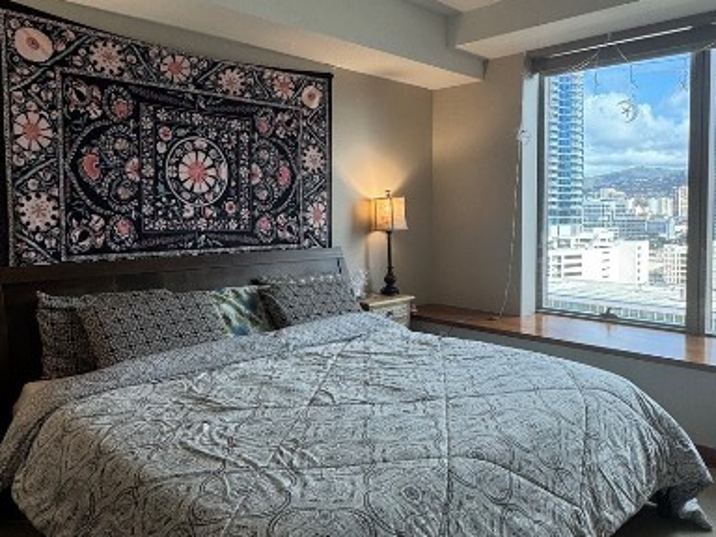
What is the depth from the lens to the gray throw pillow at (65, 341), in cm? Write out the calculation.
Edges: (61, 295), (69, 377)
Real size across the view ≈ 35.6 cm
Apparent size = sqrt((69 - 61)^2 + (377 - 295)^2) = 82 px
Focal length ≈ 570 px
Depth = focal length * real size / apparent size = 570 * 35.6 / 82 = 247.5 cm
